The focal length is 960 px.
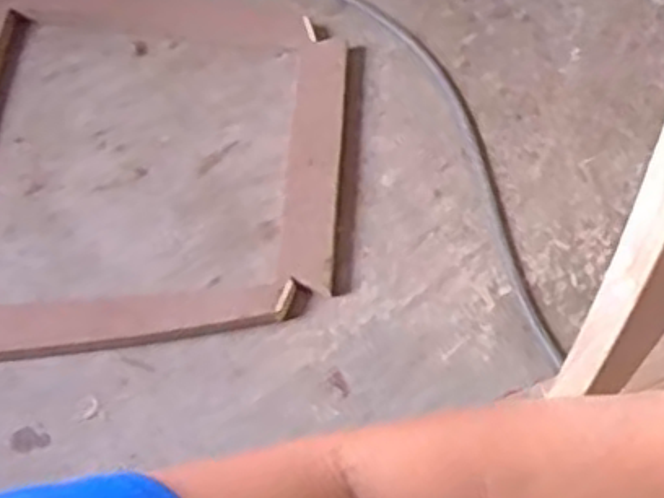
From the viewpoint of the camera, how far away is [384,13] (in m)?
1.06

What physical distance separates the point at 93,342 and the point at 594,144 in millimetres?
518

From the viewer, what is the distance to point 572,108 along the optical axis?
3.212 feet

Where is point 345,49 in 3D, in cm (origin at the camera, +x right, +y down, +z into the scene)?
(1.5, -21.1, 102.8)

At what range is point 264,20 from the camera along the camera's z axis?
1059 mm

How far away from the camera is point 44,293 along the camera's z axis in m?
0.92

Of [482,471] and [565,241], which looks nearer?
[482,471]

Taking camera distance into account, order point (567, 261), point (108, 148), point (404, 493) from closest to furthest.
1. point (404, 493)
2. point (567, 261)
3. point (108, 148)

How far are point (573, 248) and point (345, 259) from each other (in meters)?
0.22

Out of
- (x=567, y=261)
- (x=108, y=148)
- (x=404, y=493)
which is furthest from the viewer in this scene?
(x=108, y=148)

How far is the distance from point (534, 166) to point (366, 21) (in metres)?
0.25

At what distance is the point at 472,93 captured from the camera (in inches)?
39.86

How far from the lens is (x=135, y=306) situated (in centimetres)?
91.6

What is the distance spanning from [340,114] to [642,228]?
536 millimetres

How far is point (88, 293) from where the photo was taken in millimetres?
924

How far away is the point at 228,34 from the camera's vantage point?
1056 mm

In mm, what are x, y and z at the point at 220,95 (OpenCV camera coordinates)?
(-114, -160, 1022)

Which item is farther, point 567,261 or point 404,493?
point 567,261

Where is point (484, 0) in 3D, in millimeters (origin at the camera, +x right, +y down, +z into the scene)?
(168, -275, 1053)

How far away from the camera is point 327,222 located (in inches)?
37.17

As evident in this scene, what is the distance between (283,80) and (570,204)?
1.071 feet

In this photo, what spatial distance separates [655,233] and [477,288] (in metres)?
0.43

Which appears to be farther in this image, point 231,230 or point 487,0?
point 487,0
